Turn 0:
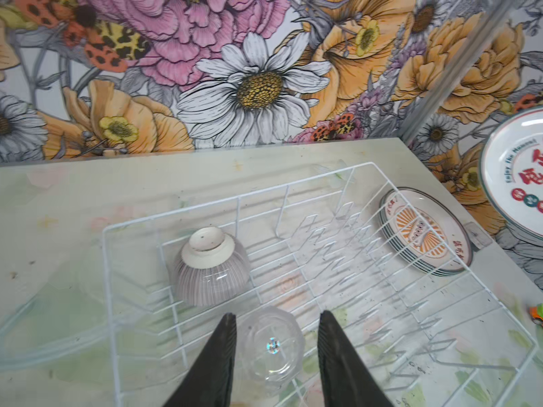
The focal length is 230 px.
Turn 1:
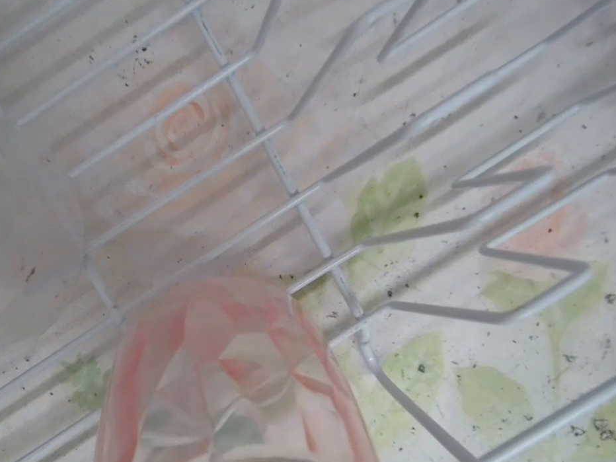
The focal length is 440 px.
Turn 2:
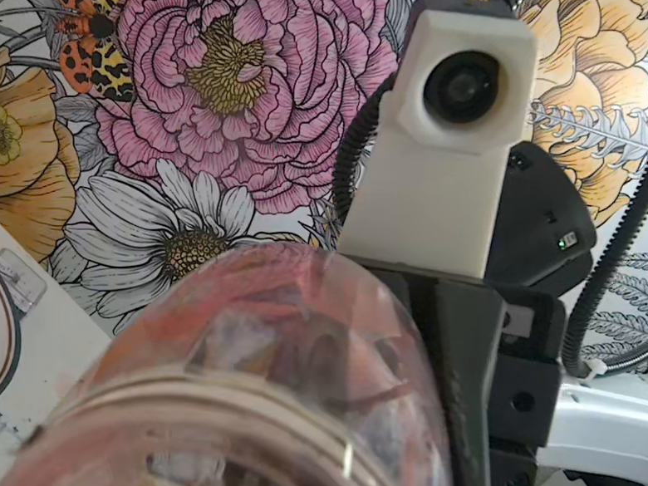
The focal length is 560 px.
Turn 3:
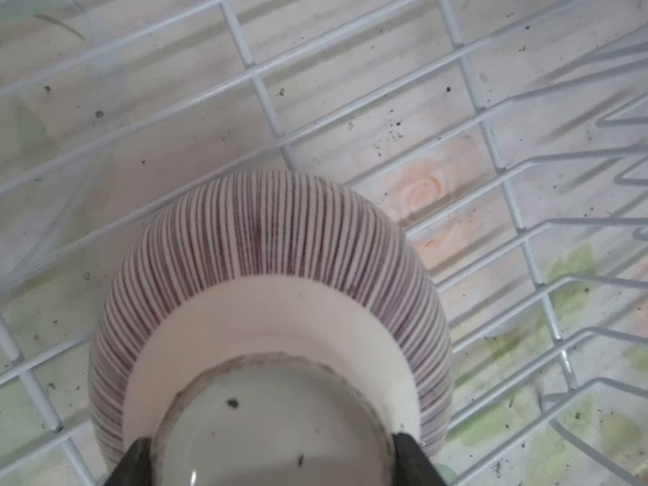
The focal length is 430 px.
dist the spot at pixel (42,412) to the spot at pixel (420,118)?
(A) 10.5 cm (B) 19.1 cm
(B)
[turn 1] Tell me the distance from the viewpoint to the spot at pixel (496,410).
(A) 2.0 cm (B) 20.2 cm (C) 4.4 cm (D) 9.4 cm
(B)
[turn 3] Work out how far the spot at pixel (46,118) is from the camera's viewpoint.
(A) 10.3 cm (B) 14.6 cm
(B)
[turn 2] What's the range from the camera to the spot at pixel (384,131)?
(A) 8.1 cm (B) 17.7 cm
(B)
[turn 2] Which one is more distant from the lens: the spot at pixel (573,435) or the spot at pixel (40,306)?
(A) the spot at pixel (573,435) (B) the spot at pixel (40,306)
(B)
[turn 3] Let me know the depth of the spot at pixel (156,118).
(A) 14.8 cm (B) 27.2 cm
(A)
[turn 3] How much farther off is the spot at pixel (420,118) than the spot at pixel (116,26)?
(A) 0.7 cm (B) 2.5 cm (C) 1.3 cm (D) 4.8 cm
(D)
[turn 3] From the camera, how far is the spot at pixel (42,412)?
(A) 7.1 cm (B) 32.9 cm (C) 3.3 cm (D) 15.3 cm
(D)
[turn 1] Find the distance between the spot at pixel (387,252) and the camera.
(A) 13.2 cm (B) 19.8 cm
(B)
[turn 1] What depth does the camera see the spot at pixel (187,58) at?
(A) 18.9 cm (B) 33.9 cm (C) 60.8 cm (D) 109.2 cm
(A)
